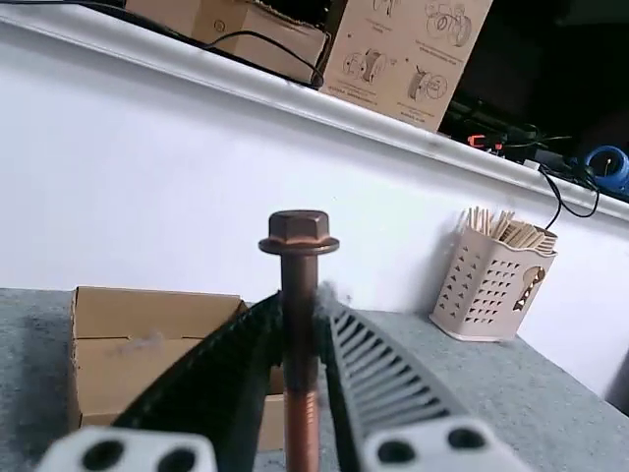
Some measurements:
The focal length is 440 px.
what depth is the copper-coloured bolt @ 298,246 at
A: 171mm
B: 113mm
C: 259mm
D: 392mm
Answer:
B
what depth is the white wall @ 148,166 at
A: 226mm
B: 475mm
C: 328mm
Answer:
B
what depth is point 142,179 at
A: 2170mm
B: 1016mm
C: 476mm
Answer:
C
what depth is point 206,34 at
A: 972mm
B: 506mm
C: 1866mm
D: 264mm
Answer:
B
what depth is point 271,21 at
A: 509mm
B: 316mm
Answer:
A
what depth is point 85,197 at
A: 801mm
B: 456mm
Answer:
B
